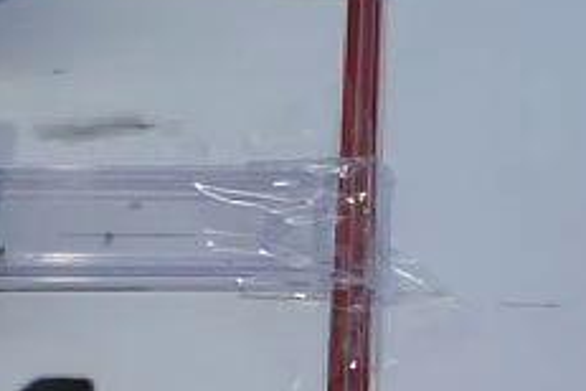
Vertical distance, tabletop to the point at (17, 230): 0.0 centimetres.
